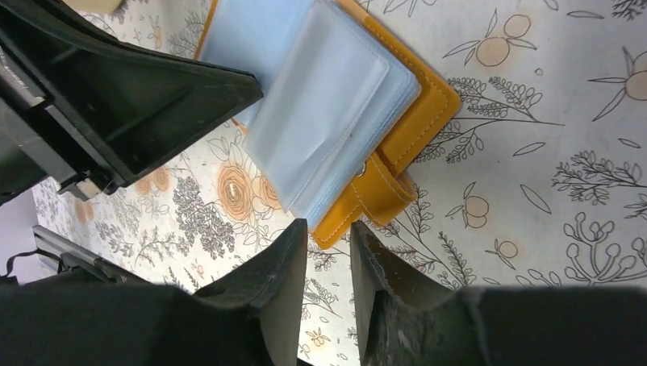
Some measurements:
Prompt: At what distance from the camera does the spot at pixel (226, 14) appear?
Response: About 20.2 centimeters.

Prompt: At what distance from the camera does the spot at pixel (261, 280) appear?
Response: About 8.2 centimeters.

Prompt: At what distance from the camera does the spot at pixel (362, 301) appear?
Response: About 9.5 centimeters.

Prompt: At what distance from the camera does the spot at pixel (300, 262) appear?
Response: About 11.9 centimeters.

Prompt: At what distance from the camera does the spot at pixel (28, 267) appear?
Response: About 66.0 centimeters.

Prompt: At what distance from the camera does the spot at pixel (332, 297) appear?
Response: About 20.1 centimeters.

